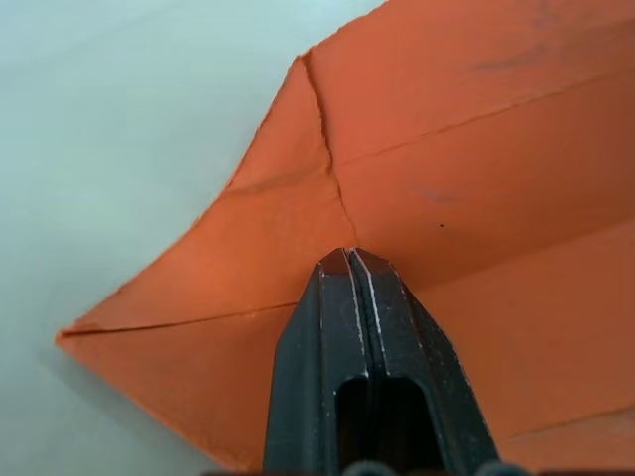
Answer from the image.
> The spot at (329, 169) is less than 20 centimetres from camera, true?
yep
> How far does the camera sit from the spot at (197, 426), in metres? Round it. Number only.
0.08
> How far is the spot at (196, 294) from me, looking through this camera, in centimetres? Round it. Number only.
10
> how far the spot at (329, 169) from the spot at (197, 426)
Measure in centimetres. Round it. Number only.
7
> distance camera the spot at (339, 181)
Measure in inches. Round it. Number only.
4
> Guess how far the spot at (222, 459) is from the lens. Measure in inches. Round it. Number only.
3
